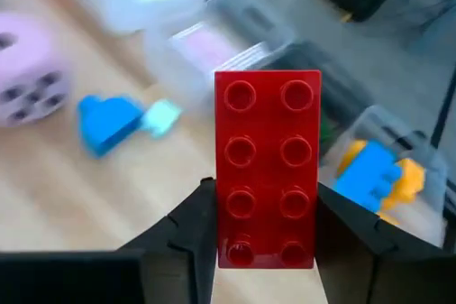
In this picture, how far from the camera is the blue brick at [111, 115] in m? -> 0.323
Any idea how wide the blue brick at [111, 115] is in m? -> 0.066
